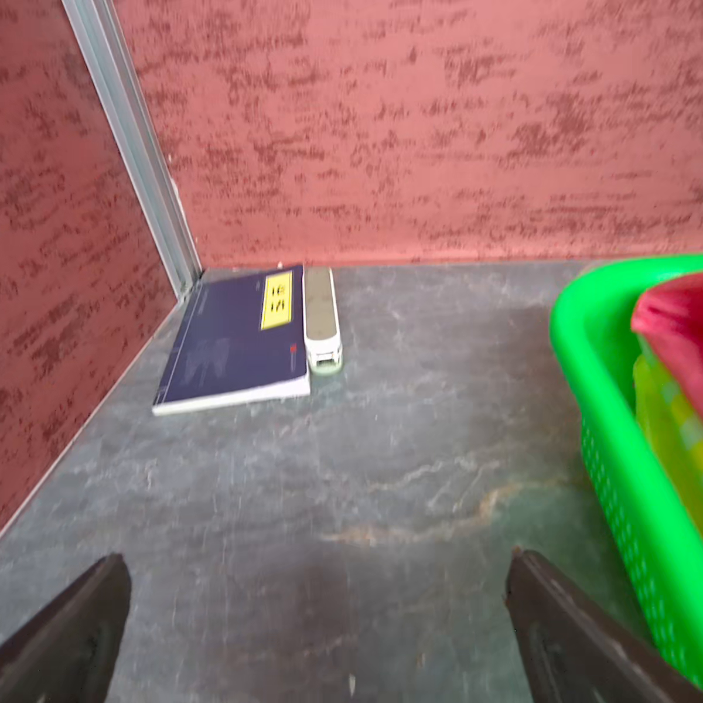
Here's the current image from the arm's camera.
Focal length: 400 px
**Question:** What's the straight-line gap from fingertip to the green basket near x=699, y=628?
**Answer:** around 3.9 in

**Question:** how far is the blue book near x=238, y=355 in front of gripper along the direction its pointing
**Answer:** around 9.9 in

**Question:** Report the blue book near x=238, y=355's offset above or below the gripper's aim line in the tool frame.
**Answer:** down by 3.1 in

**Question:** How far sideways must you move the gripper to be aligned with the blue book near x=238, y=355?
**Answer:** left by 2.8 in

